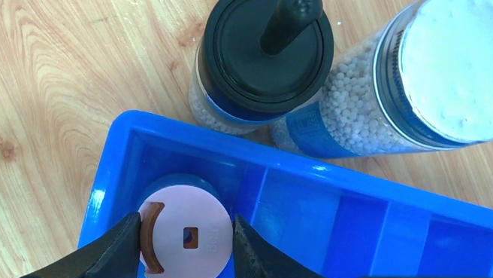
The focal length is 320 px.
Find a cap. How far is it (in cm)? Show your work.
Position in the image: (258, 83)
Endpoints: (201, 44), (326, 77)
Size in the image = √((326 - 201)² + (77 - 44)²) = 129 px
True size ≈ 6.0 cm
Depth = focal length · true size / size in the image = 320 · 6.0 / 129 = 14.9 cm
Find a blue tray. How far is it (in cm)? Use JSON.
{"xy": [357, 225], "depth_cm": 23.0}
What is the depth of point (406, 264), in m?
0.268
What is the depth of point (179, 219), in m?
0.143
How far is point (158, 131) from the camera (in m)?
0.168
